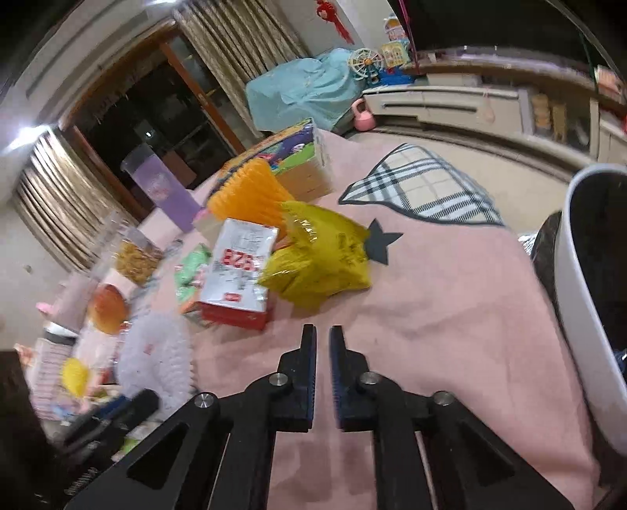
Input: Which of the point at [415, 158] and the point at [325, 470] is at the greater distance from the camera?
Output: Depth comparison of the point at [415, 158] and the point at [325, 470]: the farther is the point at [415, 158].
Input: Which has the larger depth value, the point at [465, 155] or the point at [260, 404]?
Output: Comparing the point at [260, 404] and the point at [465, 155], the more distant object is the point at [465, 155].
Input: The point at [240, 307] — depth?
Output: The distance from the camera to the point at [240, 307] is 15.1 cm.
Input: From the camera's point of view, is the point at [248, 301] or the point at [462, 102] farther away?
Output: When the point at [462, 102] and the point at [248, 301] are compared by camera distance, the farther is the point at [462, 102].
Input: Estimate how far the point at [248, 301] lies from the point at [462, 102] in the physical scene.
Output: The distance of the point at [462, 102] from the point at [248, 301] is about 130.3 cm.
